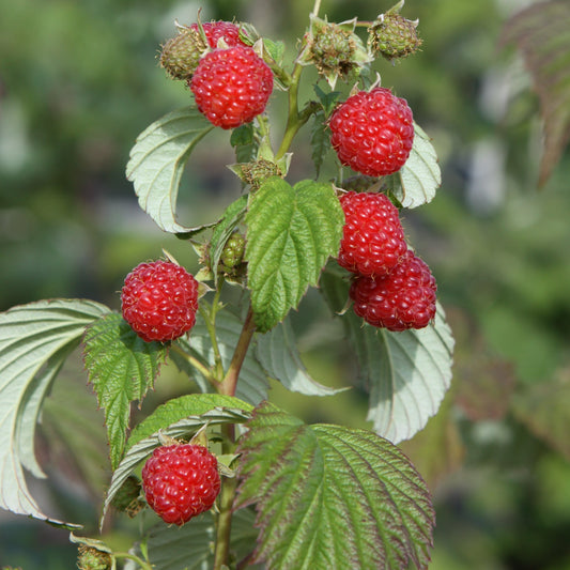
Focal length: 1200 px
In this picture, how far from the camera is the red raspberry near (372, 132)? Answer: Maybe 27.4 cm.
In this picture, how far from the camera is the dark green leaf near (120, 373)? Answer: Maybe 28.9 cm.
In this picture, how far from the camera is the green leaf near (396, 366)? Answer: Maybe 33.0 cm.
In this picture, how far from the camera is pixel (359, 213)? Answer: Maybe 28.7 cm.
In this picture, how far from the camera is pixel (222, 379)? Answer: Maybe 30.1 cm.
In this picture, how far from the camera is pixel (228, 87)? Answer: Maybe 27.5 cm.
